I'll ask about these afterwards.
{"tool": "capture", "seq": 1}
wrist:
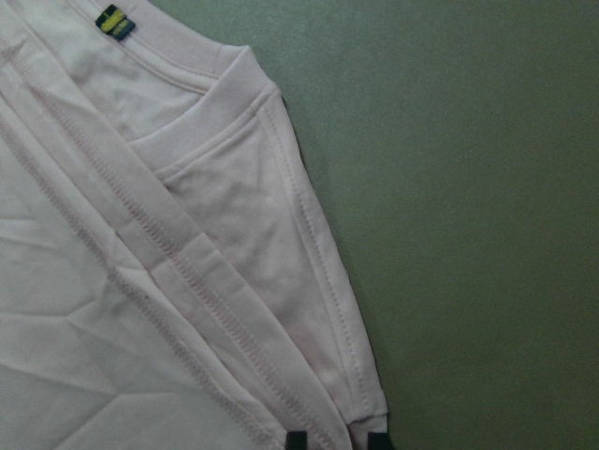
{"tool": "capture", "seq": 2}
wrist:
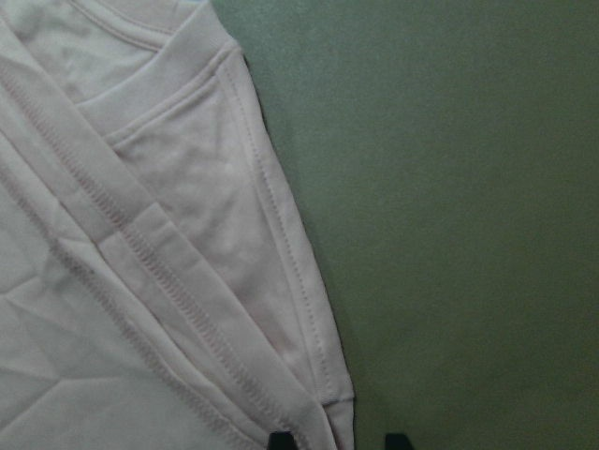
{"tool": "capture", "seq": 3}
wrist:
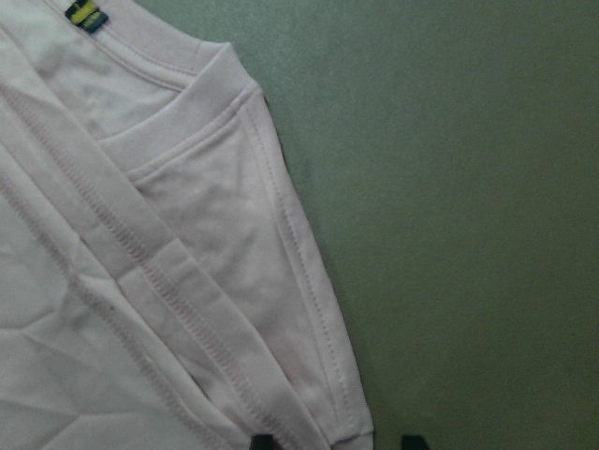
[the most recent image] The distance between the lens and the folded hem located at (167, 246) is 0.162 metres.
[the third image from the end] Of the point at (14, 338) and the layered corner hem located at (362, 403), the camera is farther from the point at (14, 338).
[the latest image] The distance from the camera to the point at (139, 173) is 0.167 metres.
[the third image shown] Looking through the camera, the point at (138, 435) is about 0.154 metres away.
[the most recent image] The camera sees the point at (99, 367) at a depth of 0.159 metres.
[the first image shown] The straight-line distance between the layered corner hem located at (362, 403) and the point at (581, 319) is 0.081 metres.
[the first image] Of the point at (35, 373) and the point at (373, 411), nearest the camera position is the point at (373, 411).
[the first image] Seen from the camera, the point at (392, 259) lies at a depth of 0.162 metres.
